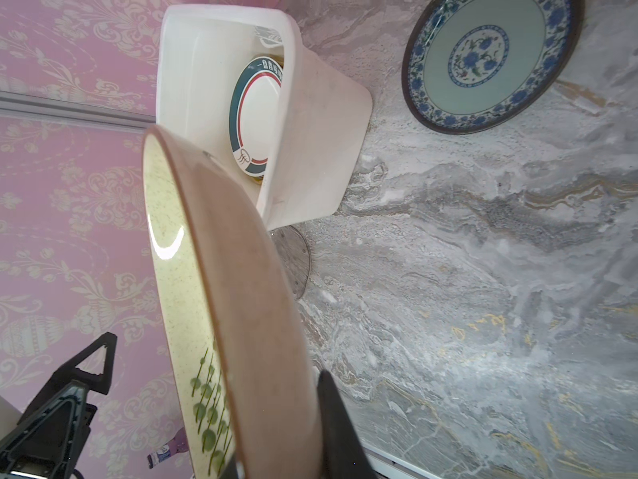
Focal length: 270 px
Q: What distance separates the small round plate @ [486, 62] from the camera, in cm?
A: 29.0 centimetres.
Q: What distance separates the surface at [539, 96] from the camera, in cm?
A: 25.7 centimetres.
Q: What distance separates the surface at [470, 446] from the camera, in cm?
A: 35.3 centimetres.
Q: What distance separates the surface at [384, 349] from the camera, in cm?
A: 41.4 centimetres.
